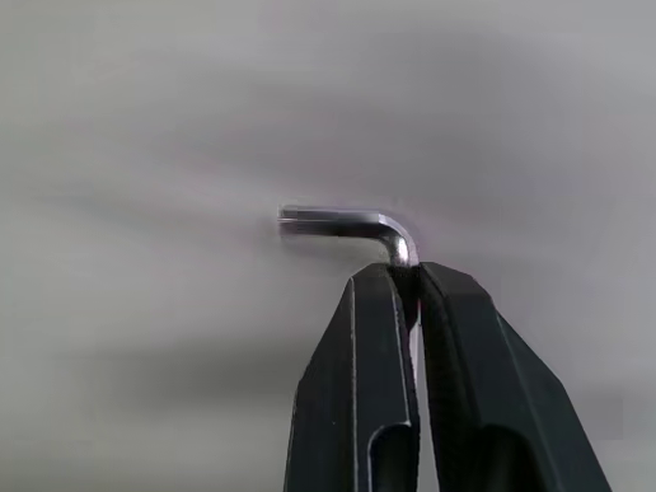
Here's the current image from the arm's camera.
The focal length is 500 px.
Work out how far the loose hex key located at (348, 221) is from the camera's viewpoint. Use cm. about 10.9 cm
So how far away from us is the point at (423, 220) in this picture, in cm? about 11.3 cm
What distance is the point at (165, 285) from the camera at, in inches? about 3.9 in
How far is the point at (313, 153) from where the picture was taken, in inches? about 4.4 in
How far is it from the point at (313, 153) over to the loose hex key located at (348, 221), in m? about 0.017 m
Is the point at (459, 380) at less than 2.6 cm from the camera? no
